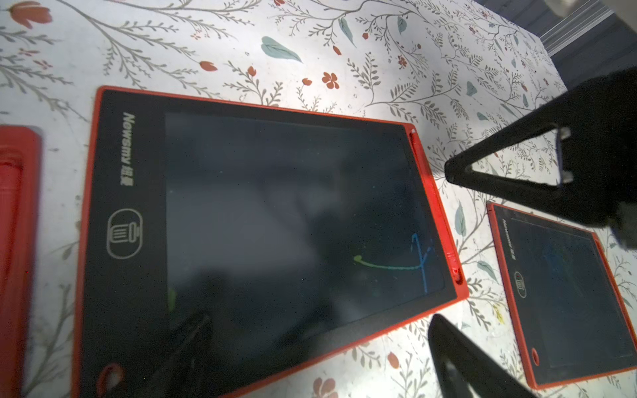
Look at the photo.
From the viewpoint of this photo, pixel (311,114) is 6.3in away.
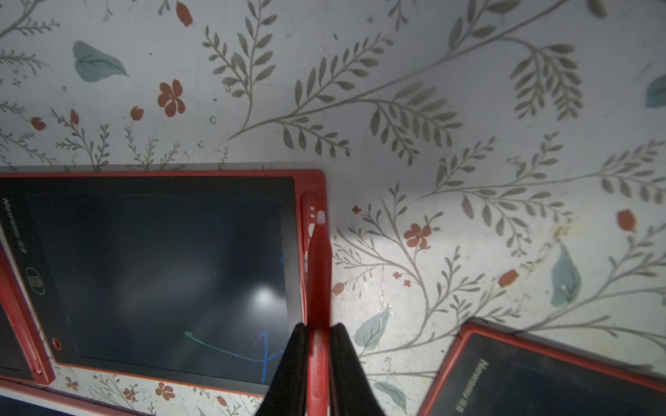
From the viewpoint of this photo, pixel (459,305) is 4.8in away.
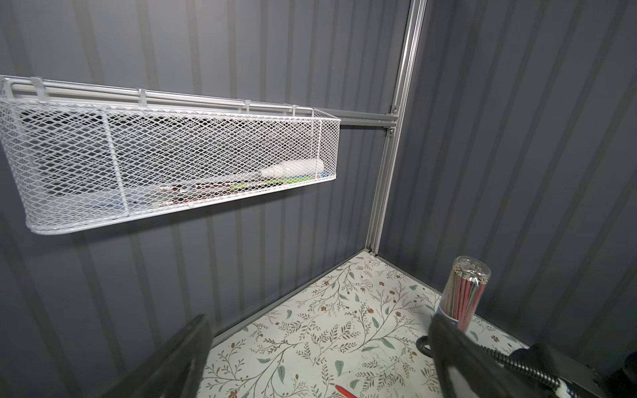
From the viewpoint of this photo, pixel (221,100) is 13.8in away.
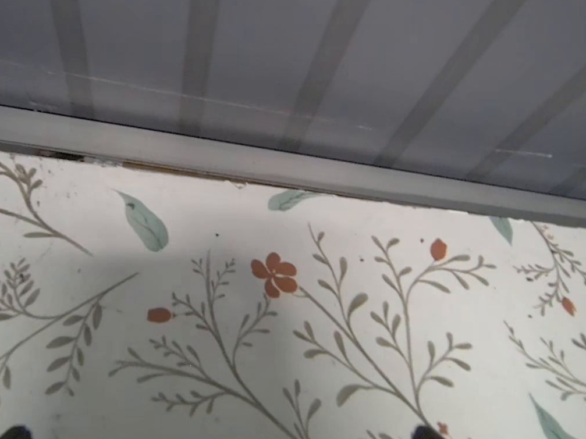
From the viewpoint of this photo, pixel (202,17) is 6.2in away.
